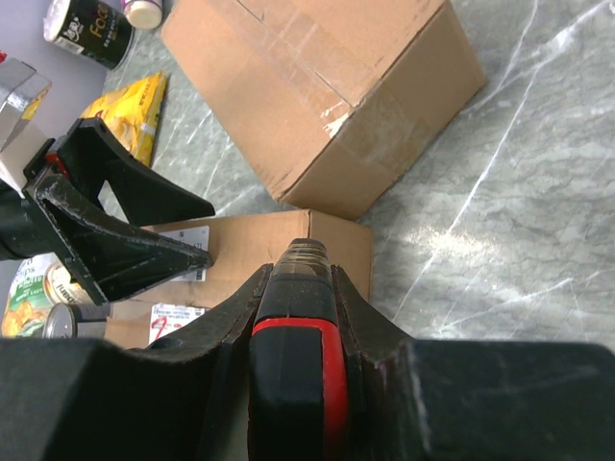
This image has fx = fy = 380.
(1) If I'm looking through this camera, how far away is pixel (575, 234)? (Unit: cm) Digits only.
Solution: 24.3
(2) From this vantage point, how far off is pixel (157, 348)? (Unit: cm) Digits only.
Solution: 7.3
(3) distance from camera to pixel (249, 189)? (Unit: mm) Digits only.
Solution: 429
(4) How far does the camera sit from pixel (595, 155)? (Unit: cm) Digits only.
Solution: 24.3
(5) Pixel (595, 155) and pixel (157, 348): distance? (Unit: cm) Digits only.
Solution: 28.2
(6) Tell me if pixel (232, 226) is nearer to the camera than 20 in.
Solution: Yes.
